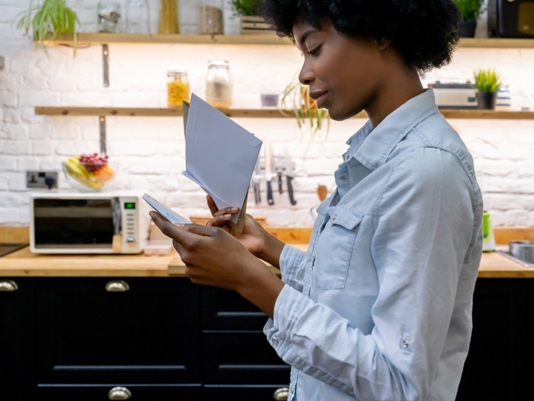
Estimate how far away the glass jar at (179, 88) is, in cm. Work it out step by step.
Opposite edges: (177, 70), (178, 107)
True span ≈ 17.4 cm
Span in the image = √((178 − 177)² + (107 − 70)²) = 37 px
Focal length ≈ 630 px
Distance from the camera = focal length × true span ÷ span in the image = 630 × 17.4 ÷ 37 = 296.3 cm
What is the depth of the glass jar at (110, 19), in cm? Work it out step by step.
Opposite edges: (109, 1), (109, 32)
True span ≈ 14.8 cm
Span in the image = 32 − 1 = 31 px
Distance from the camera = focal length × true span ÷ span in the image = 630 × 14.8 ÷ 31 = 300.8 cm
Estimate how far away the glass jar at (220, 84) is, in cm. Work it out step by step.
Opposite edges: (218, 60), (218, 108)
True span ≈ 22.5 cm
Span in the image = 108 − 60 = 48 px
Distance from the camera = focal length × true span ÷ span in the image = 630 × 22.5 ÷ 48 = 295.3 cm
